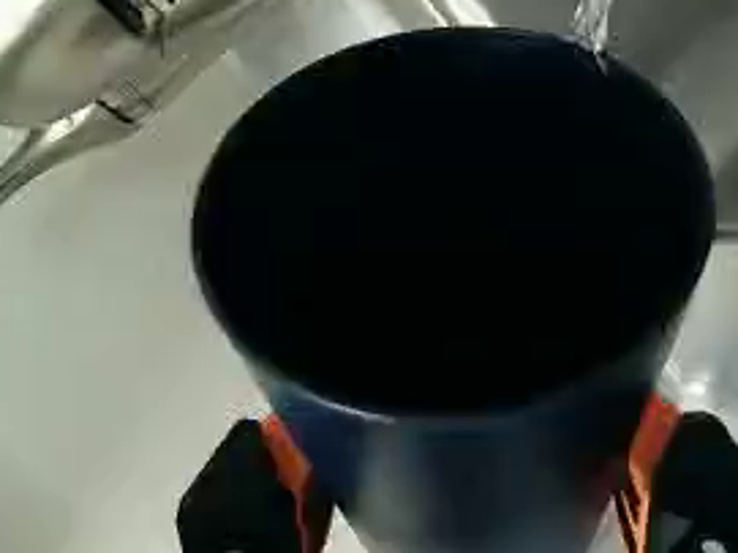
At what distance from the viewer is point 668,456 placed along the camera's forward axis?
13.2 centimetres

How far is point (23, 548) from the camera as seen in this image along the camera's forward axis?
0.460 meters

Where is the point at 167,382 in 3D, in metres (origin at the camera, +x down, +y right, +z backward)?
(0.074, -0.136, -0.478)

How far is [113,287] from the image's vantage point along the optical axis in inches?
18.32

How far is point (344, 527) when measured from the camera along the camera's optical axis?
0.518m

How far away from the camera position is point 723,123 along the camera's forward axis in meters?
0.366

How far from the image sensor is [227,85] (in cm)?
47.5

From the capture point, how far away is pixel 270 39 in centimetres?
45.5

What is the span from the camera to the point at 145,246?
46.8 cm

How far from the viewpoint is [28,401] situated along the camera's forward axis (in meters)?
0.456

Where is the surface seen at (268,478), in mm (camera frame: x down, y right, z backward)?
(44, -21, -146)

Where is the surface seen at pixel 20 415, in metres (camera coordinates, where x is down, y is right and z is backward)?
(0.089, -0.219, -0.456)
